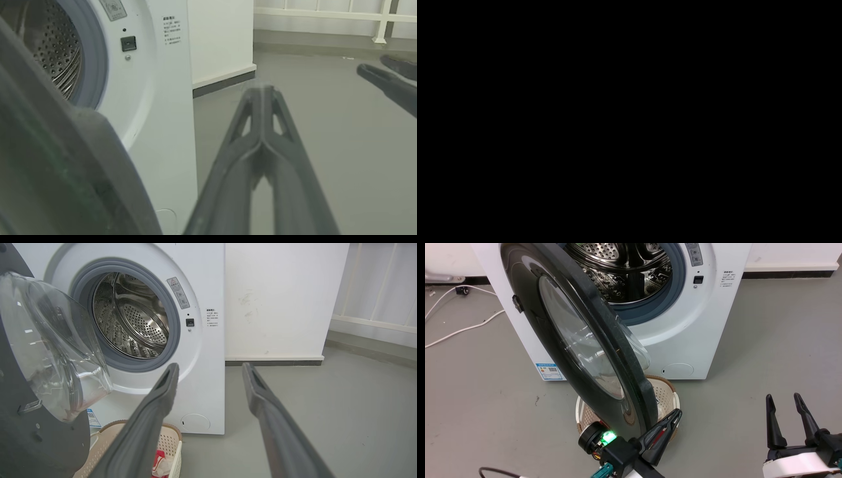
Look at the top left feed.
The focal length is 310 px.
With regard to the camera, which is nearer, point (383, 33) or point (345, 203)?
point (345, 203)

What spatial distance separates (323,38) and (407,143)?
1.100m

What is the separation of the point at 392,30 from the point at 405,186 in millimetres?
1344

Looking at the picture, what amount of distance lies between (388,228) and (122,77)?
0.699m

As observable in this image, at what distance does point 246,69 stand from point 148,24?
3.215 feet

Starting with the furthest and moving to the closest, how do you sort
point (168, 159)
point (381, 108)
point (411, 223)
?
point (381, 108)
point (411, 223)
point (168, 159)

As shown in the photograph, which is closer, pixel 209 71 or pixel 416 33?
pixel 209 71

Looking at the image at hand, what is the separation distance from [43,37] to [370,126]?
1062mm

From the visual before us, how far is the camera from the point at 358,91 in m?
1.323

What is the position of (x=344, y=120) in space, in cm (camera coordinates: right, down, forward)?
(51.9, 1.9, 112.3)

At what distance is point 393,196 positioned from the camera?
799 mm

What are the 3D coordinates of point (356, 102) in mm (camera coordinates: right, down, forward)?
(631, -59, 1233)

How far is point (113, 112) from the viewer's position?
52.7 cm

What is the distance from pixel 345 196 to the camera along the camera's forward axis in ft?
2.669

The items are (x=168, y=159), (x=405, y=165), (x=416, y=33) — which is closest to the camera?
(x=168, y=159)

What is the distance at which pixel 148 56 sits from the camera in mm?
510

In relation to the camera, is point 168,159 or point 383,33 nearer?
point 168,159

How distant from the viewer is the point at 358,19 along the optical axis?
70.30 inches

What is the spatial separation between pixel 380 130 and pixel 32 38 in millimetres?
1096

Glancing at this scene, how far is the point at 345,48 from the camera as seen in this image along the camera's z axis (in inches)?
68.43

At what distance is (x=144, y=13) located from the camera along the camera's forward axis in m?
0.470

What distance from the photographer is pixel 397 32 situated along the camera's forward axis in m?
1.751

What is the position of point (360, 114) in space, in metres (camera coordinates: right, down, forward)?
(0.605, -0.007, 1.154)
